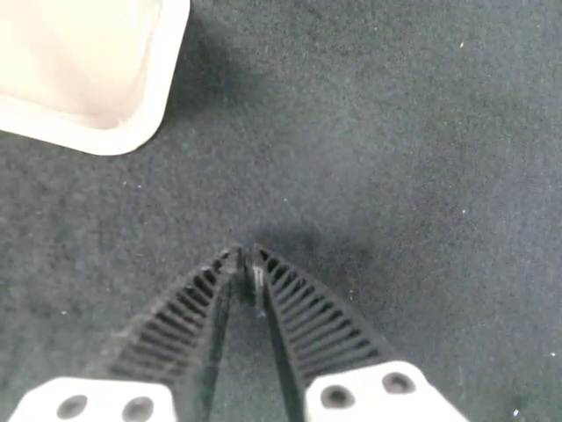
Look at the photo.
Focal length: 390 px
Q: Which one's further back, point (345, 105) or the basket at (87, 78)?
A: Point (345, 105).
